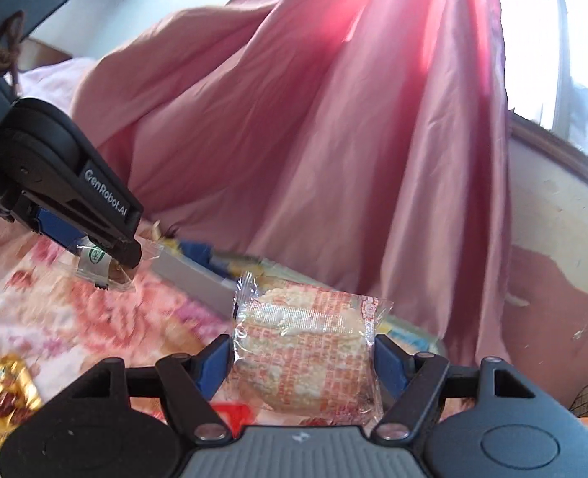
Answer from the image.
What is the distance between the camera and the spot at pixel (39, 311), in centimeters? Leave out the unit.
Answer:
25.0
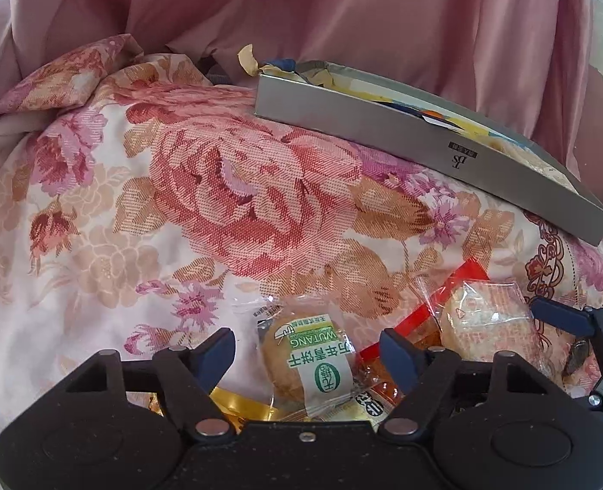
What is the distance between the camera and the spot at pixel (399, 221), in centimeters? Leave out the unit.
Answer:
21.8
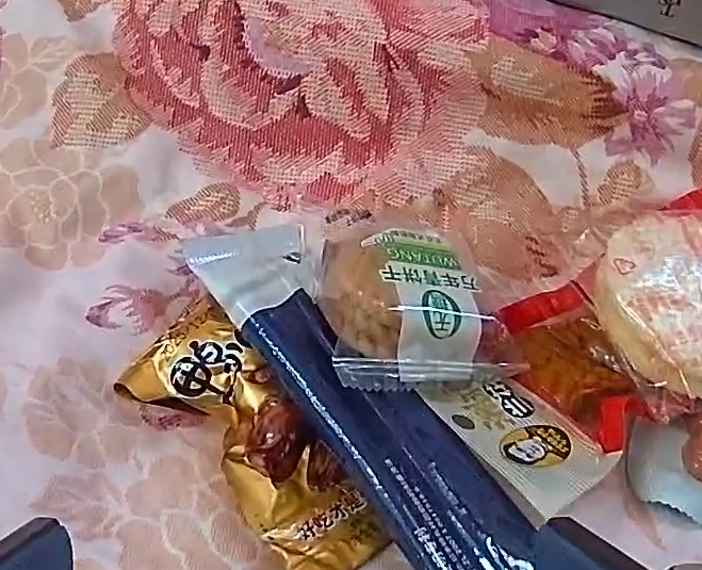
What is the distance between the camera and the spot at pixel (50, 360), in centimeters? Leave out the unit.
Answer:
23.2
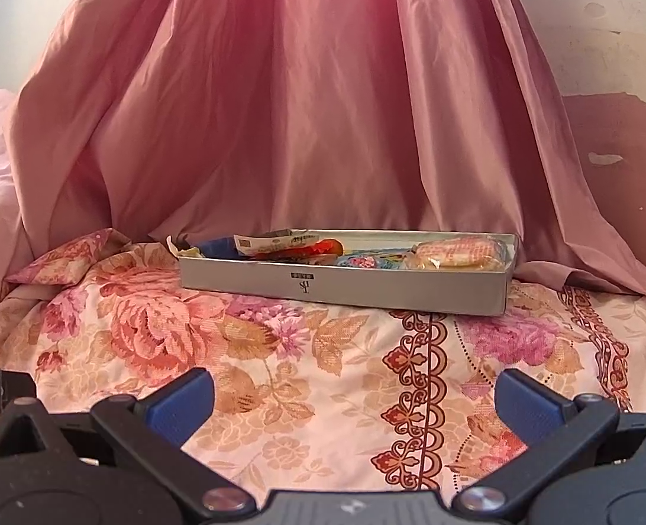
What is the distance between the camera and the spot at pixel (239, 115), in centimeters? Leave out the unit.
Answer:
75.6
